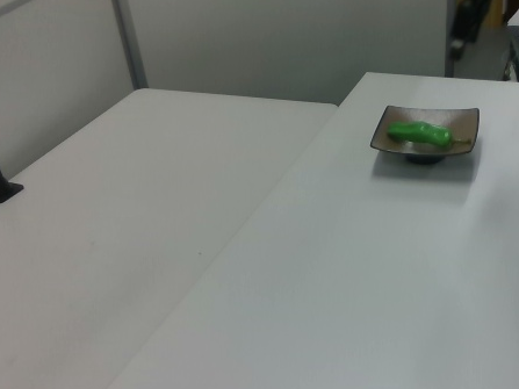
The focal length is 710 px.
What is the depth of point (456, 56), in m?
1.222
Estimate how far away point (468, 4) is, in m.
1.155
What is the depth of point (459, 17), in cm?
116.7
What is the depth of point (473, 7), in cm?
115.3
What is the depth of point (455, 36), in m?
1.185
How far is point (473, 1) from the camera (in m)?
1.176
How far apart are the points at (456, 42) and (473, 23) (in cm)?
3.9
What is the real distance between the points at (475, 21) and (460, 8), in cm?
4.7
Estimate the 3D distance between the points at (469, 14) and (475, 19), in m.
0.039
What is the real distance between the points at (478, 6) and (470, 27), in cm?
3.7
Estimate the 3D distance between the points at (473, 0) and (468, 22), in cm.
4.3
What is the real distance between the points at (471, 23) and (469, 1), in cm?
3.8
